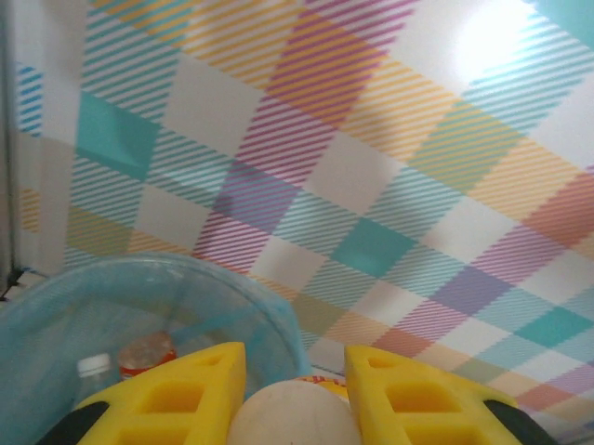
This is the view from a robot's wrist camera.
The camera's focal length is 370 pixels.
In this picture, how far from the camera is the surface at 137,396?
6.4 centimetres.

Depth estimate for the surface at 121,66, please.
36.3 centimetres.

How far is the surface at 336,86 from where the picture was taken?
36.3 centimetres.

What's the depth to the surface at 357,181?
43.3 centimetres.

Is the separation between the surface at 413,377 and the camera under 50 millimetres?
No.

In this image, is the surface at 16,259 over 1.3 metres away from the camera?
No.

